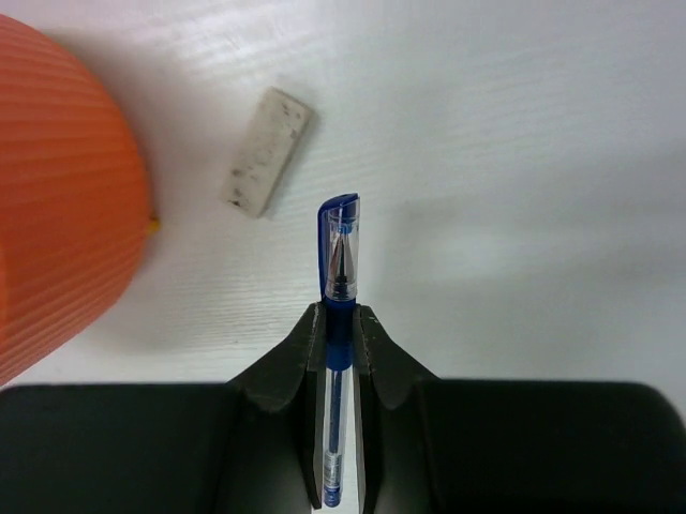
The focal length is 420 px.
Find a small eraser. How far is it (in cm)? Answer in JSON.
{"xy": [280, 120], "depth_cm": 17.4}
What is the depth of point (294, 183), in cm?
18.9
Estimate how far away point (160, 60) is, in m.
0.182
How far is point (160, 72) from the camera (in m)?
0.184
